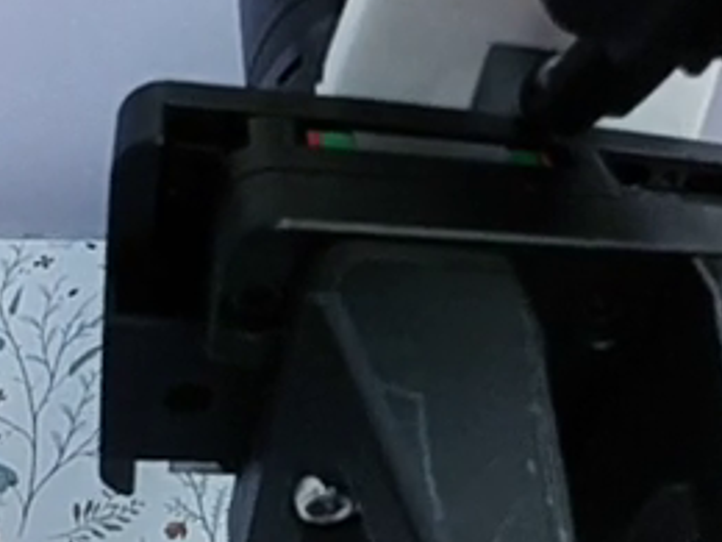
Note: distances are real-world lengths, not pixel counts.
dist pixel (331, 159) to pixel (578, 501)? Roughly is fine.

approx. 2 in

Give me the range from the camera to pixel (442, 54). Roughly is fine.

approx. 4 in

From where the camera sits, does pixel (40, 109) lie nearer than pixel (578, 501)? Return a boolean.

false

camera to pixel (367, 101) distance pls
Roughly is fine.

approx. 4 in

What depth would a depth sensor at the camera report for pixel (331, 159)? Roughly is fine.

approx. 4 in

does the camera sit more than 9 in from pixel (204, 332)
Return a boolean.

false

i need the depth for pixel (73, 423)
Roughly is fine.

approx. 21 in

